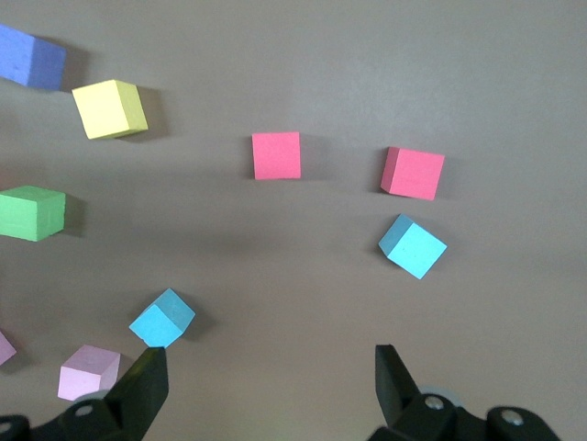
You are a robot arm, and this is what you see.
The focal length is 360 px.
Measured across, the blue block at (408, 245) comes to 8 cm.
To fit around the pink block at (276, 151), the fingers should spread 6 cm.
